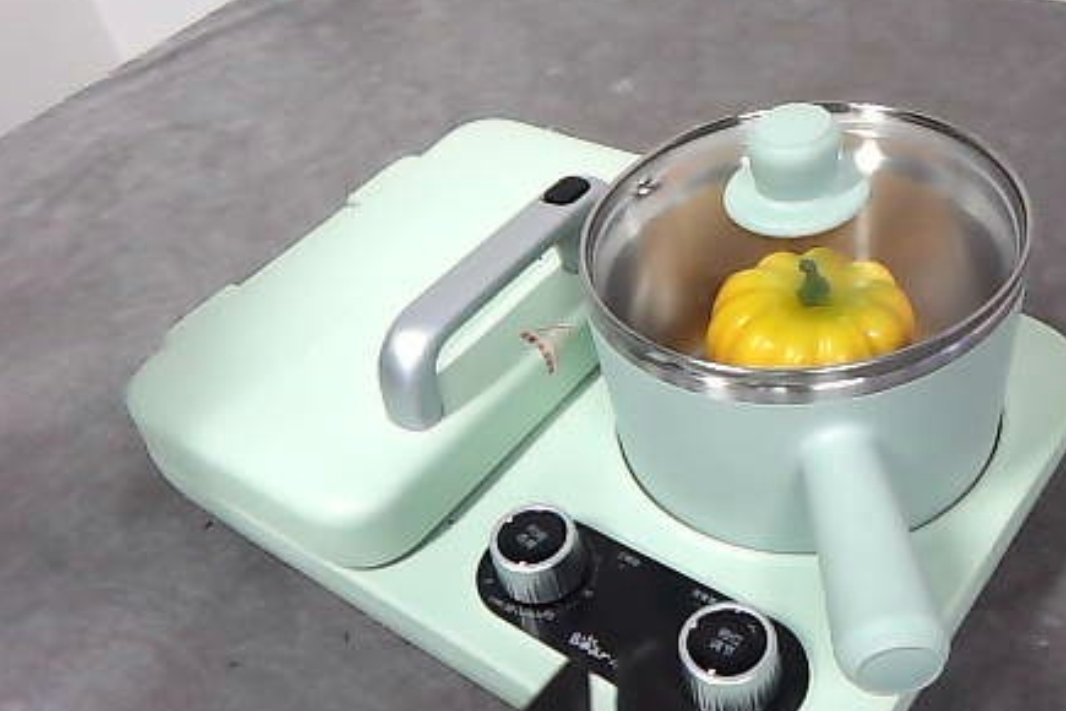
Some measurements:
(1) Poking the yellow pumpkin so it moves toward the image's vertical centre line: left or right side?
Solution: Right
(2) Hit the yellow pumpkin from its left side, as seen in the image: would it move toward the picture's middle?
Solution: No
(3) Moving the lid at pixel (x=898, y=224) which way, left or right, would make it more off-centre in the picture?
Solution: Right
